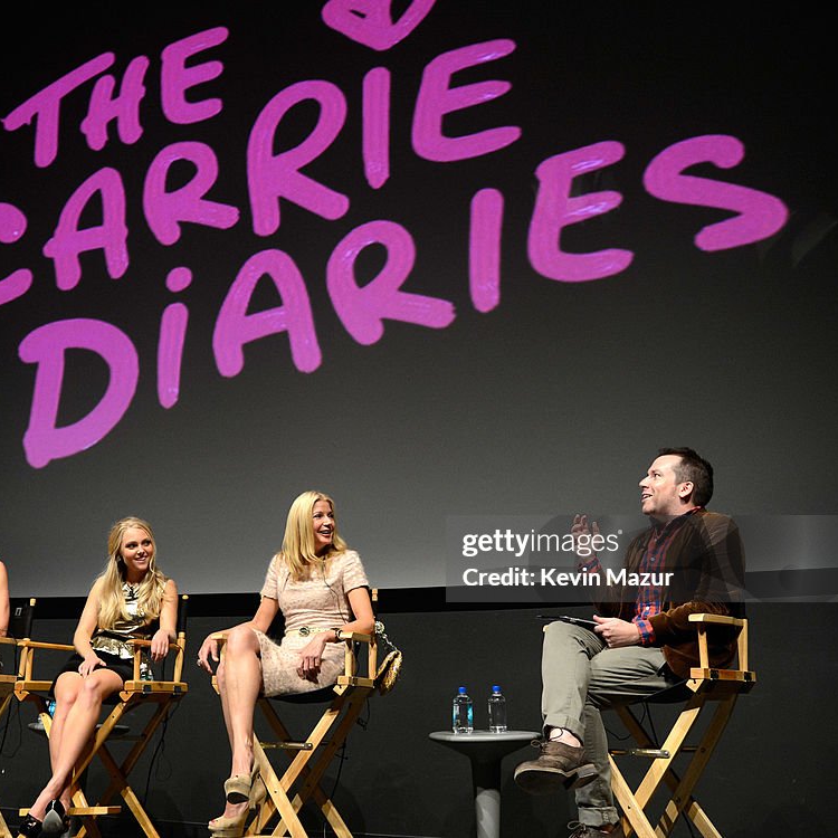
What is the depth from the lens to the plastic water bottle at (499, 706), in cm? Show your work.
Edges: (496, 685), (498, 732)
Physical span across the line of sight: about 16.5 cm
Span in the image = sqrt((498 - 496)^2 + (732 - 685)^2) = 47 px
Focal length: about 1200 px
Depth = focal length * physical span / span in the image = 1200 * 16.5 / 47 = 421.3 cm
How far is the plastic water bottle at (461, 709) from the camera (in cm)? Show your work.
Edges: (463, 686), (462, 733)
Physical span across the line of sight: about 16.6 cm
Span in the image = sqrt((463 - 462)^2 + (733 - 686)^2) = 47 px
Depth = focal length * physical span / span in the image = 1200 * 16.6 / 47 = 423.8 cm
